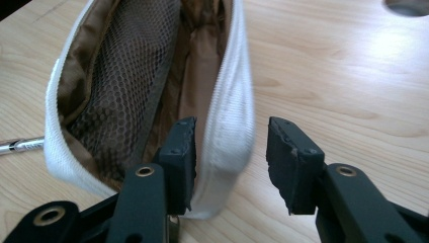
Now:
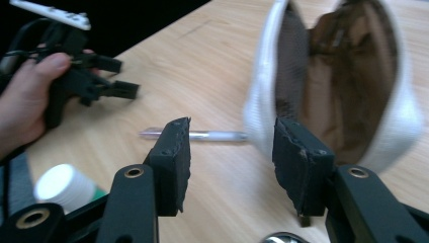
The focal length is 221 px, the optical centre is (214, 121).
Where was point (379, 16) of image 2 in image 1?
out of view
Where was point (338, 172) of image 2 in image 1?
on the gripper
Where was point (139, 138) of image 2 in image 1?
out of view
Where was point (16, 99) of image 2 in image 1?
out of view
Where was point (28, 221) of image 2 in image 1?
on the gripper
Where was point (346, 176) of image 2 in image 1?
on the gripper
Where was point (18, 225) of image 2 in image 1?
on the gripper
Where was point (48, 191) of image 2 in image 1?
out of view
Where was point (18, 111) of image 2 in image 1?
out of view
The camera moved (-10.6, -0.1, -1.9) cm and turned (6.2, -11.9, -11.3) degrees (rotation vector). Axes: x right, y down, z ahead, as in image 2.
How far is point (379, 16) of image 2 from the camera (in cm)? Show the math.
In image 1: out of view, so can't triangulate
Estimated depth ≈ 17.4 cm
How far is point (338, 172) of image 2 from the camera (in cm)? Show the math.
In image 1: it moves with the camera, so can't triangulate
Estimated depth ≈ 6.8 cm
